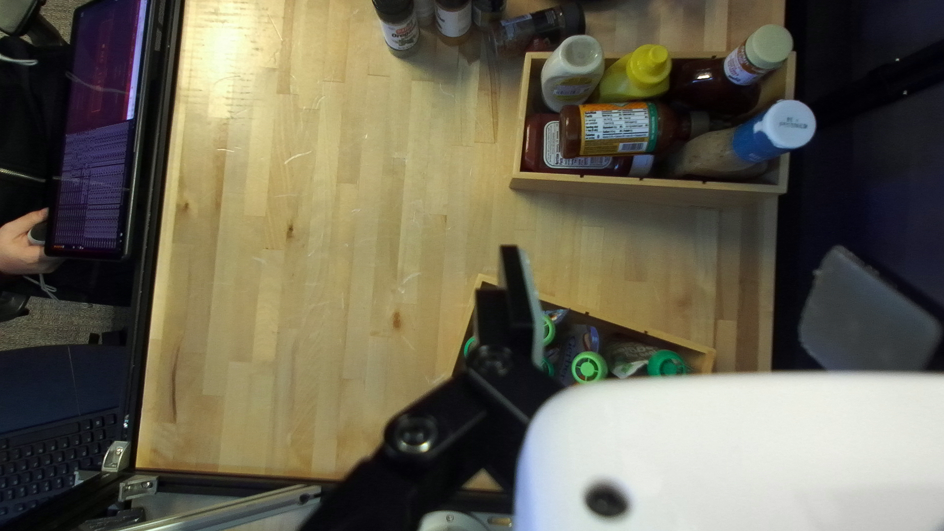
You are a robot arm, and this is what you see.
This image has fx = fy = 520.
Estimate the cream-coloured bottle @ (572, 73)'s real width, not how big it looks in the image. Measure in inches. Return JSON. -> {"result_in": 2.2}
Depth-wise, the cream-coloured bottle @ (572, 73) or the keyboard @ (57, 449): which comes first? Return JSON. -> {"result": "cream-coloured bottle"}
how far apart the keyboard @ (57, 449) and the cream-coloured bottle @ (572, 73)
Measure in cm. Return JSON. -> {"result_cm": 92.8}
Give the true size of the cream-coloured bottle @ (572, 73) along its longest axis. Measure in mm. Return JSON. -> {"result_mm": 90}
